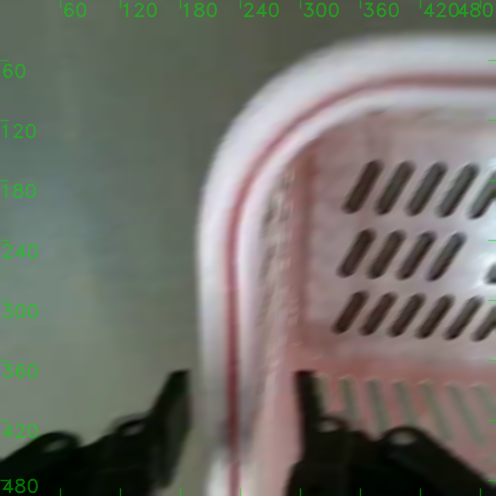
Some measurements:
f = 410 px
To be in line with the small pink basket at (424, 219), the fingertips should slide 10.2 cm right.
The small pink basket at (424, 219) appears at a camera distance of 24.4 cm.
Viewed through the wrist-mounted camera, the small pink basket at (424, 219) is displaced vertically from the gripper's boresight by 5.8 cm up.
